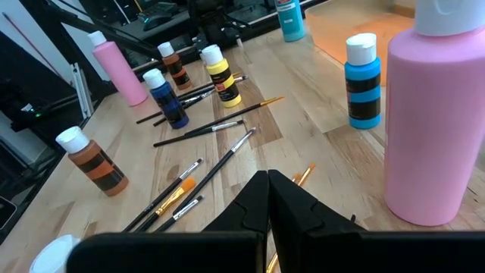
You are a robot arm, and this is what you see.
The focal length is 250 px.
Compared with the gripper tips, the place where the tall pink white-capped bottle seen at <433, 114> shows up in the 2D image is higher.
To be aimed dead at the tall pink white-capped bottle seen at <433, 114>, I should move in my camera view up.
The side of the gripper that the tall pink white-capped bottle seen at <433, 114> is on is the right.
